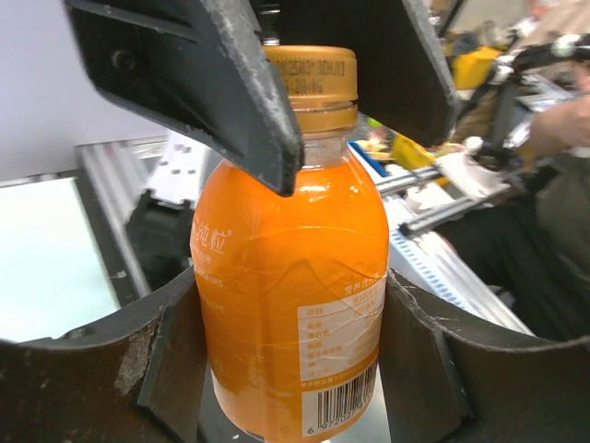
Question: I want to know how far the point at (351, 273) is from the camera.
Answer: Approximately 9.6 centimeters.

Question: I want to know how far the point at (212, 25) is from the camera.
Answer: Approximately 6.3 centimeters.

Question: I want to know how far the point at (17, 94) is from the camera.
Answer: Approximately 54.3 centimeters.

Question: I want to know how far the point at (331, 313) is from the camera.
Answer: Approximately 9.7 centimeters.

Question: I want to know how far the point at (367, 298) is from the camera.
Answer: Approximately 10.2 centimeters.

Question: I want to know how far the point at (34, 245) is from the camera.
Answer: Approximately 50.8 centimeters.

